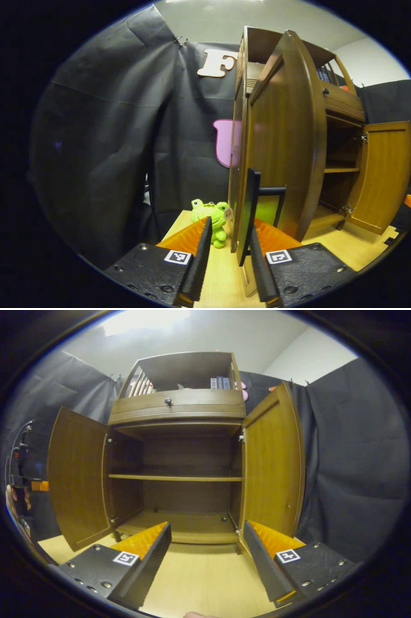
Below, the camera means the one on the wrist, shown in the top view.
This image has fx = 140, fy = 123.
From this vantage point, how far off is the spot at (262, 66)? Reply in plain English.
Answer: From where the picture was taken, the spot at (262, 66) is about 30.6 cm away.
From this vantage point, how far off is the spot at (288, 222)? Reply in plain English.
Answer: From where the picture was taken, the spot at (288, 222) is about 11.6 cm away.
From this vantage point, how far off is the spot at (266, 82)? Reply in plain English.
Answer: From where the picture was taken, the spot at (266, 82) is about 21.7 cm away.
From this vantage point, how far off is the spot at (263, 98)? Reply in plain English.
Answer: From where the picture was taken, the spot at (263, 98) is about 24.2 cm away.
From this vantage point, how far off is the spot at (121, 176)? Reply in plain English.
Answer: From where the picture was taken, the spot at (121, 176) is about 41.0 cm away.
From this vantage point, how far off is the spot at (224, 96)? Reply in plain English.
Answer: From where the picture was taken, the spot at (224, 96) is about 69.1 cm away.
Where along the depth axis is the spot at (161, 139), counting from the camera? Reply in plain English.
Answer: The distance between the camera and the spot at (161, 139) comes out to 63.6 cm.
